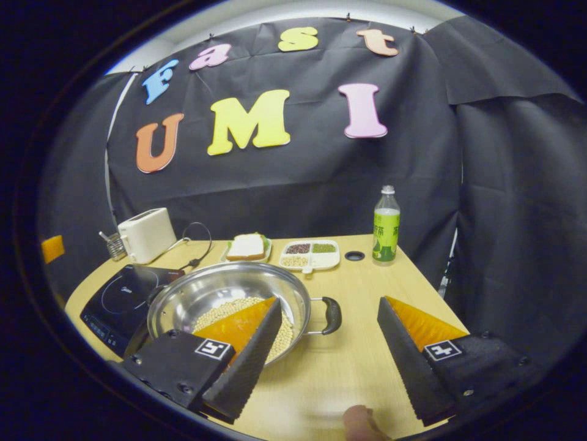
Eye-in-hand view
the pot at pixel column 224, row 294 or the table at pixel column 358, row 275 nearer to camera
the pot
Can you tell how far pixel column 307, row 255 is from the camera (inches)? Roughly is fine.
about 21 inches
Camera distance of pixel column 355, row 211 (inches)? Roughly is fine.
about 31 inches
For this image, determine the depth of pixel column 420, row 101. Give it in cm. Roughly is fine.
about 56 centimeters
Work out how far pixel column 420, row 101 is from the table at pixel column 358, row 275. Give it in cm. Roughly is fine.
about 84 centimeters
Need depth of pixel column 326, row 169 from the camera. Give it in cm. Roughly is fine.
about 75 centimeters
